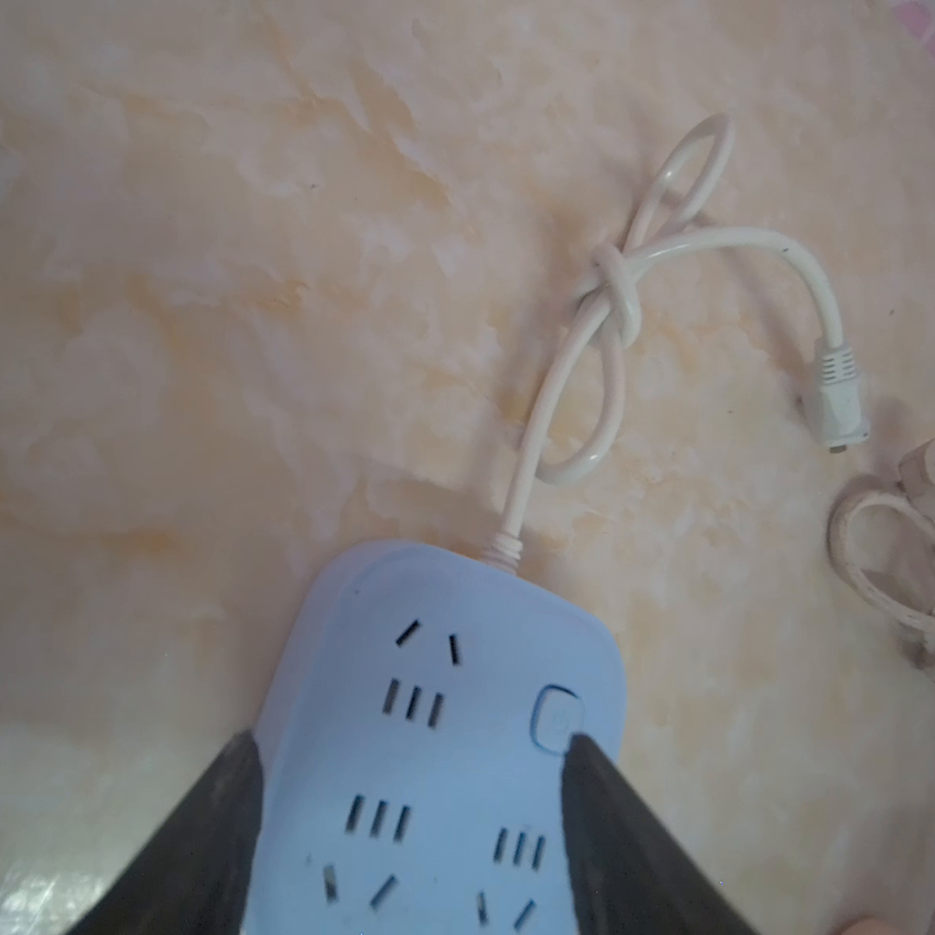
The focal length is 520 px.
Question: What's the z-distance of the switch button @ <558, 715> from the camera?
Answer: 14.1 centimetres

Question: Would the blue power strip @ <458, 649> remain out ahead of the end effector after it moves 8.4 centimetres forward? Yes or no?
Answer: no

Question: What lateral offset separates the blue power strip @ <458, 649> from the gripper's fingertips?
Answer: right 1.2 centimetres

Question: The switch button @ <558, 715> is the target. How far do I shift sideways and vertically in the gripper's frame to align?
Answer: right 4.0 centimetres, then down 3.2 centimetres

